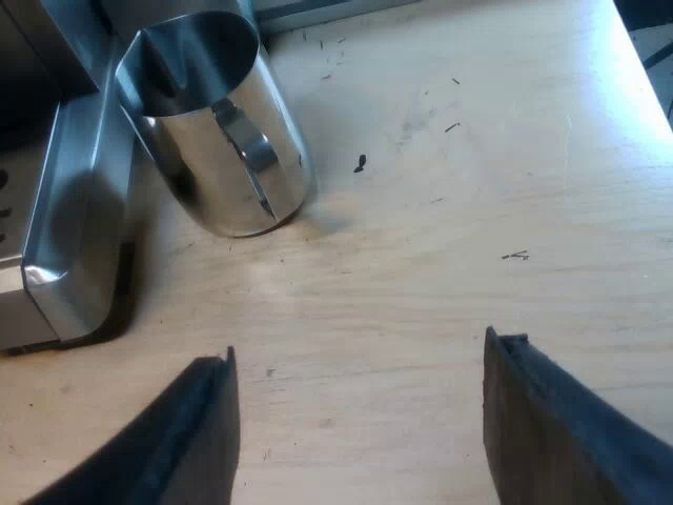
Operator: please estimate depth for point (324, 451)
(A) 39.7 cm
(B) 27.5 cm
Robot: (B) 27.5 cm
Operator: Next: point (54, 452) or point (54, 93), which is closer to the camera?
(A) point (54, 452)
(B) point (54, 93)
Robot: (A) point (54, 452)
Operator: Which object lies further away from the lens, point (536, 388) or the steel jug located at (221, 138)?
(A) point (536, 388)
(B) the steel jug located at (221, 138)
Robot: (B) the steel jug located at (221, 138)
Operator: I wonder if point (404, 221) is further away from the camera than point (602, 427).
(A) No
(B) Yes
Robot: (B) Yes
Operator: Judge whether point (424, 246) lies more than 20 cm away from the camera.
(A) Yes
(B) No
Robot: (A) Yes
